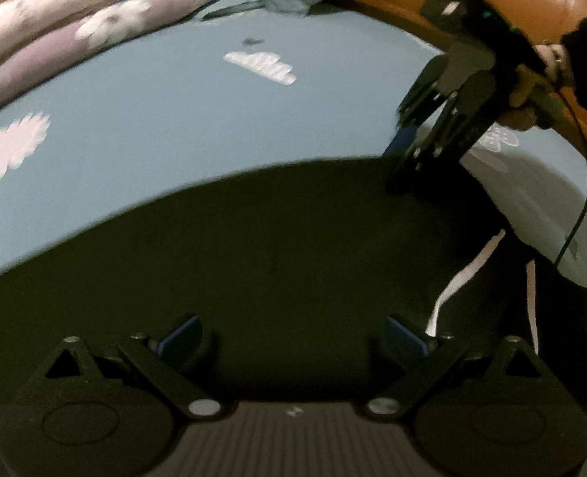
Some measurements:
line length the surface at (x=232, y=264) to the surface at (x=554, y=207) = 44.8 cm
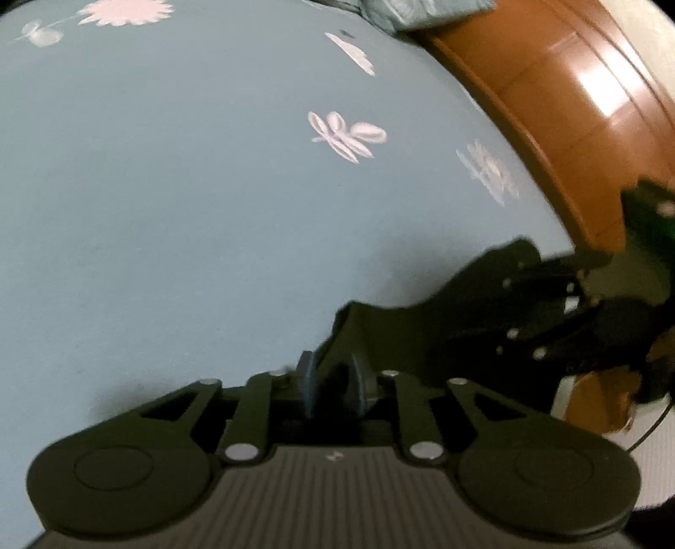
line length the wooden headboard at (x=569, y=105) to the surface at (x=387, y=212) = 80.9 cm
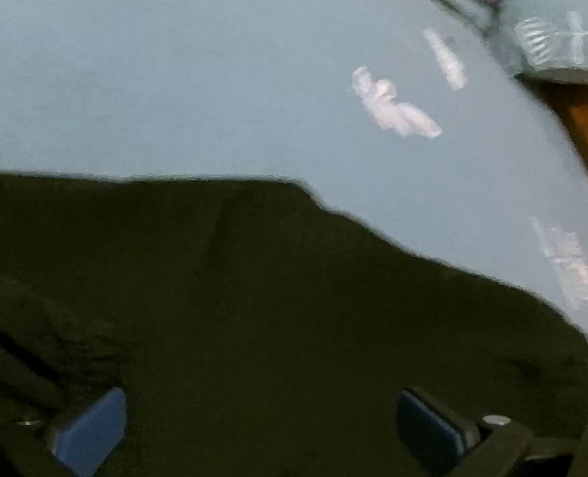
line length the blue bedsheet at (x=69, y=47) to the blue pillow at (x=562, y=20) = 96.5 cm
